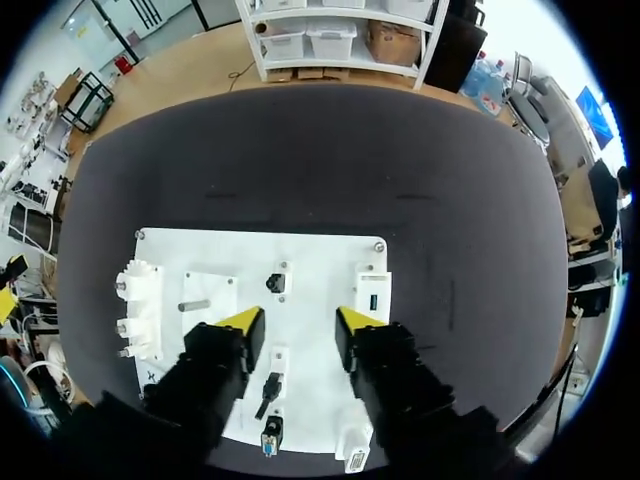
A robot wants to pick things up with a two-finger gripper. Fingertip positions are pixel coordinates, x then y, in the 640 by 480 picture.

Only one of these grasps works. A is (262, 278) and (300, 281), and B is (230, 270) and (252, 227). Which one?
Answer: A

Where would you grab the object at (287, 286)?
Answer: [[263, 275], [300, 280]]

